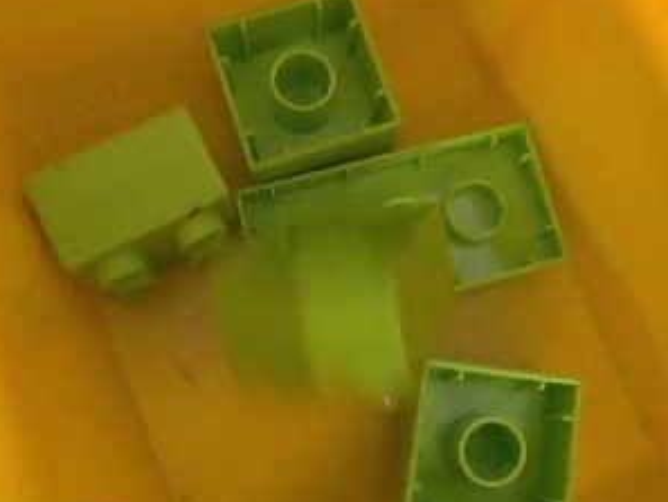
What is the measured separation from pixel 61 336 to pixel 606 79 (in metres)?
0.10

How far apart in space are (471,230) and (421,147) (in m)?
0.02

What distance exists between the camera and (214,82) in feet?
0.64

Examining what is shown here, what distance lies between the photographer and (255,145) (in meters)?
0.18

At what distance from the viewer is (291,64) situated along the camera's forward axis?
0.18 metres

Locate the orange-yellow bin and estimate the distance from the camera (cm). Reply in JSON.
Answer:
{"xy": [644, 68], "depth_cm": 13.3}

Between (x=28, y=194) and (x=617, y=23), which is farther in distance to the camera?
(x=28, y=194)

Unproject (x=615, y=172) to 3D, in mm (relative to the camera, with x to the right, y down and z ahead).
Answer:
(52, -14, 158)

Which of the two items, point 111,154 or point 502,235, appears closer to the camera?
point 111,154

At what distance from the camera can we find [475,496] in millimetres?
168

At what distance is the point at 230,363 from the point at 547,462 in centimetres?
6.8

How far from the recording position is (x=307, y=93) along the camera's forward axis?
18.4 cm

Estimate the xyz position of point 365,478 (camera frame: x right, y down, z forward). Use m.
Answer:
(0.007, 0.048, 0.187)

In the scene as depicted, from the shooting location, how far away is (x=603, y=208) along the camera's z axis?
0.17 m

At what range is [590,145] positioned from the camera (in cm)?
16.3

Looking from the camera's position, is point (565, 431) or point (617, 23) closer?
point (617, 23)

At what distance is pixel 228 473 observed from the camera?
7.32 inches
